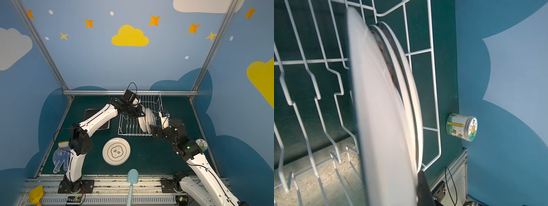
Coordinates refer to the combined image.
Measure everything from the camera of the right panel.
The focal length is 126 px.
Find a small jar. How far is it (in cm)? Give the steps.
Position in the image: (461, 127)
Opposite edges: (445, 124), (477, 129)
Size in pixels = √((477 - 445)² + (129 - 124)²) = 32 px
True size ≈ 11.7 cm
Distance from the camera = focal length · true size / size in pixels = 126 · 11.7 / 32 = 46.1 cm
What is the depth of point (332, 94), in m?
0.22
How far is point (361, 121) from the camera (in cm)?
6.1
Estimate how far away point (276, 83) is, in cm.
17.2
